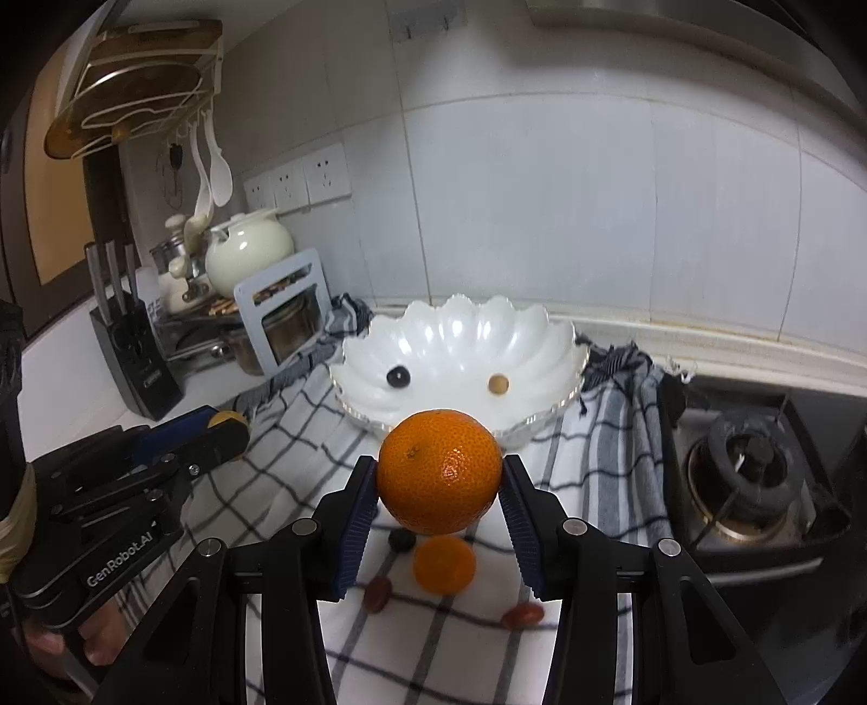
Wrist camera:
To fit around the orange @ x=440, y=461, the fingers should spread 43 mm.
Of the orange @ x=440, y=461 and the bowl, the more distant from the viewpoint is the bowl.
The camera is separated from the cloth @ x=426, y=649 by 169 mm.
